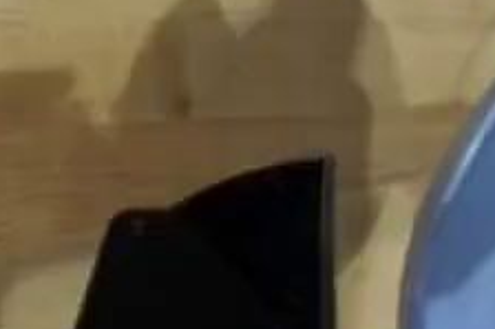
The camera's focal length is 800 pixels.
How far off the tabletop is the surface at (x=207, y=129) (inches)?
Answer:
0.0
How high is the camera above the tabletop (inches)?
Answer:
12.5
